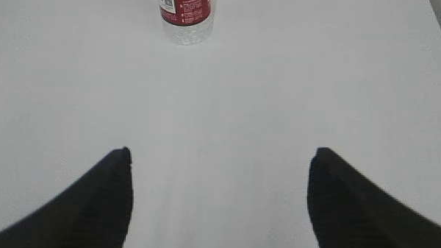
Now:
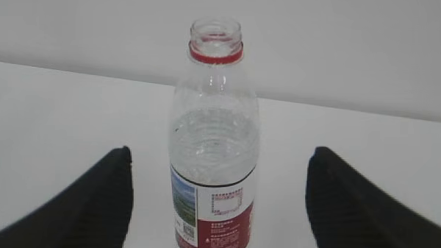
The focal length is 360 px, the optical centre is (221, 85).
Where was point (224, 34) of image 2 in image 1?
out of view
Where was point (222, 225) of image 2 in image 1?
out of view
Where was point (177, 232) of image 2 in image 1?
[161, 7]
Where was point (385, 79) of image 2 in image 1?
out of view
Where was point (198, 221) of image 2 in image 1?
out of view
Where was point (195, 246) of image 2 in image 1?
[174, 12]
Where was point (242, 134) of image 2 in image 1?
out of view
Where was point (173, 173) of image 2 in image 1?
out of view
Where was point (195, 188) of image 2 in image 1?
out of view
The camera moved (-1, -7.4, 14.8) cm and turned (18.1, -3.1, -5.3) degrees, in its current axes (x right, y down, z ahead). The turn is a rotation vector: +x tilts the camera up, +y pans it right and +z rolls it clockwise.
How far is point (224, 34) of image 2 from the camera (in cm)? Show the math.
Same point in image 1: out of view, so can't triangulate
Depth ≈ 20.9 cm
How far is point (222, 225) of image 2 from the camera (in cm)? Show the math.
Same point in image 1: out of view, so can't triangulate
Depth ≈ 25.5 cm
